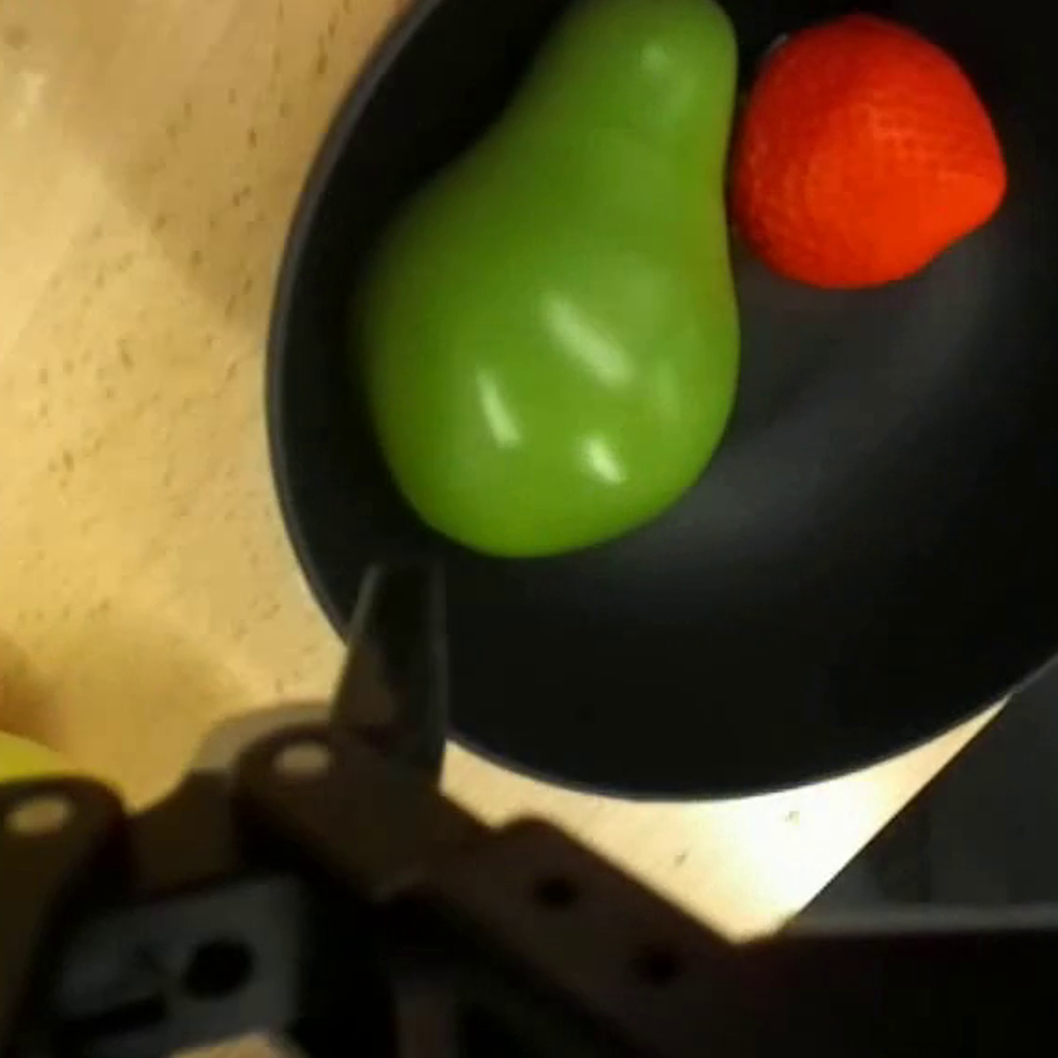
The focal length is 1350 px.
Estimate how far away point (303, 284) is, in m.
0.185
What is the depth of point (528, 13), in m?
0.208
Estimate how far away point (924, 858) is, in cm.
170.2
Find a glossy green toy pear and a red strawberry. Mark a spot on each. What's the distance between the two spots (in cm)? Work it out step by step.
Glossy green toy pear: pixel (544, 290), depth: about 20.3 cm
Red strawberry: pixel (872, 170), depth: about 22.2 cm
Gap in the image plane: about 5.8 cm
Depth gap = 22.2 - 20.3 = 1.9 cm
Distance = sqrt(gap in the image plane^2 + depth gap^2) = sqrt(5.8^2 + 1.9^2) = 6.1 cm
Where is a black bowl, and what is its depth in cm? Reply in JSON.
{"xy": [987, 419], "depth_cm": 28.6}
